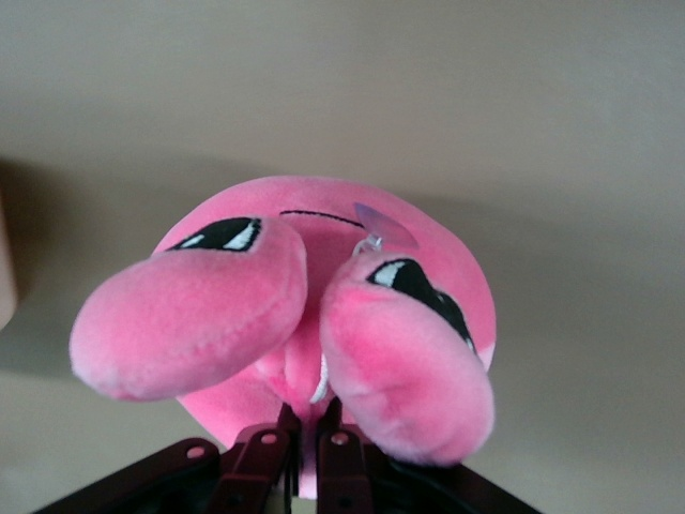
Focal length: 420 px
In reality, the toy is 9.2 centimetres wide.
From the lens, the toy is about 10.4 centimetres away.
